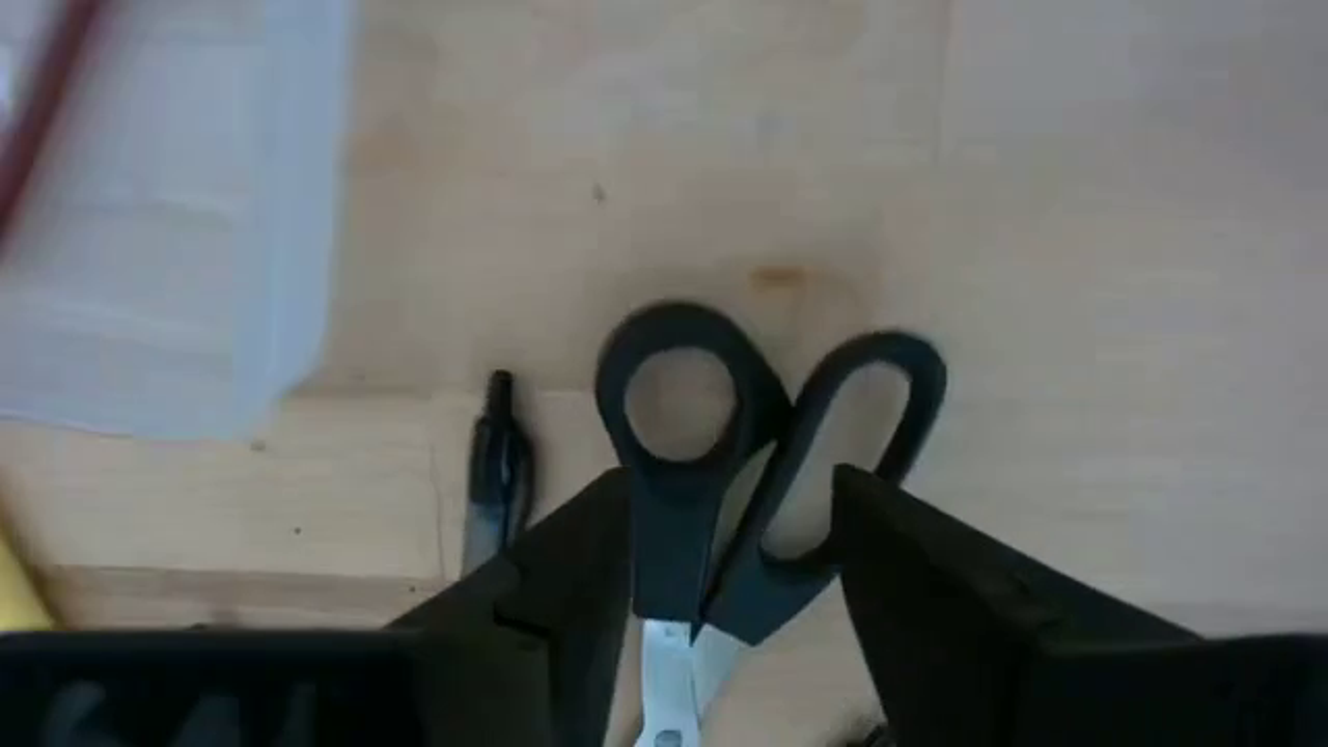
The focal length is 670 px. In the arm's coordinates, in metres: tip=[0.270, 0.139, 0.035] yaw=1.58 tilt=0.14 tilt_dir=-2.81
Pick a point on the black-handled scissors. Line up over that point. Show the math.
Black-handled scissors: at (677, 536)
Spot straight below the gripper: (726, 437)
Error right in the picture ≈ -0.010 m
Error up in the picture ≈ -0.021 m
Picture right, in the arm's axes = (cos(yaw), sin(yaw)) = (cos(1.58), sin(1.58)) = (-0.009, 1.000)
Picture up, in the arm's axes = (-sin(yaw), cos(yaw)) = (-1.000, -0.009)
Move = error right × picture right + error up × picture up = -0.010 × (-0.009, 1.000) + (-0.021) × (-1.000, -0.009) = (0.021, -0.010) m
Goal = tip + move = (0.270, 0.139) + (0.021, -0.010) = (0.291, 0.129) m
Length of the move = √(0.021² + (-0.010)²) = 0.023 m
Lined up to begin with (within 0.02 m)? 0.023 ≥ 0.02, so no
